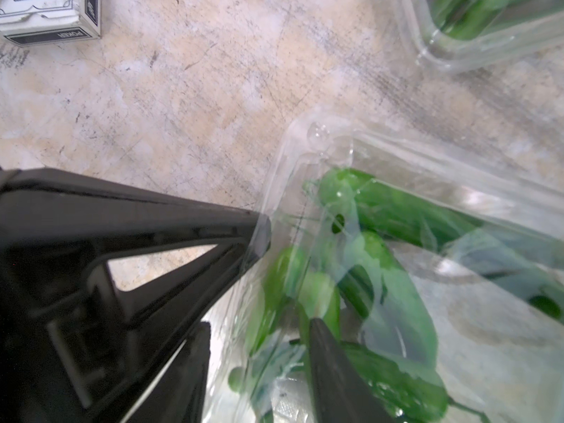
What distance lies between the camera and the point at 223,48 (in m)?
0.156

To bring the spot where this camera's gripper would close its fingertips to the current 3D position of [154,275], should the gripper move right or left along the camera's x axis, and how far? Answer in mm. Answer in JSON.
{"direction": "left", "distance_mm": 76}

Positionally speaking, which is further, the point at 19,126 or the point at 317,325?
the point at 19,126

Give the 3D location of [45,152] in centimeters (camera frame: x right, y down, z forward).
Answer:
(-16.7, -3.9, 14.9)

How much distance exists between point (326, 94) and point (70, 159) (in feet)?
0.593

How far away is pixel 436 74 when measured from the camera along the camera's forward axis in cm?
16.1

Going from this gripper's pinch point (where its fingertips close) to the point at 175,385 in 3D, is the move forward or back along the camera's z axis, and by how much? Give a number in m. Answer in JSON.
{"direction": "back", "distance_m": 0.034}

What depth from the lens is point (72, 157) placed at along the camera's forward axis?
0.150 m

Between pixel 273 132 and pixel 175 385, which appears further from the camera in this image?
pixel 273 132

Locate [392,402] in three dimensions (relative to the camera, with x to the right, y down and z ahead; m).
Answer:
(0.043, 0.070, 0.101)

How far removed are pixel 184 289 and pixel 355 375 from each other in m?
0.064

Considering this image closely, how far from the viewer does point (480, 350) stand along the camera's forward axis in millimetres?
158

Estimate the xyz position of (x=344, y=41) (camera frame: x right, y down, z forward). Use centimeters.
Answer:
(4.1, -10.6, 15.9)

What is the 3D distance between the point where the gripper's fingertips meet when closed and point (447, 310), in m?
0.125

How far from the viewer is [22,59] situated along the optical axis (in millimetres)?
150

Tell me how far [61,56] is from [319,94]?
0.185 m

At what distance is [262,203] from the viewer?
0.154 meters

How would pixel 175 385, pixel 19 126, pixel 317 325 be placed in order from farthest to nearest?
pixel 19 126 → pixel 317 325 → pixel 175 385

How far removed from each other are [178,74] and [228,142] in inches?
2.26

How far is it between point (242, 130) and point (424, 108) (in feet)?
0.387

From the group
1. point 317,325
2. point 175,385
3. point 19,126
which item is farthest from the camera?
point 19,126

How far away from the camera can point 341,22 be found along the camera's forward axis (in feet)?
0.522

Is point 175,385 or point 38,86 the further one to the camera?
point 38,86

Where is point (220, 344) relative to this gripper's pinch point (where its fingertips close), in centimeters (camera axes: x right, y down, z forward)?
(-3.1, 3.2, 5.5)

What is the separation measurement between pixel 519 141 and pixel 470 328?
0.367 ft

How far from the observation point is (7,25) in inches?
5.30

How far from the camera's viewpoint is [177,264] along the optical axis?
0.500ft
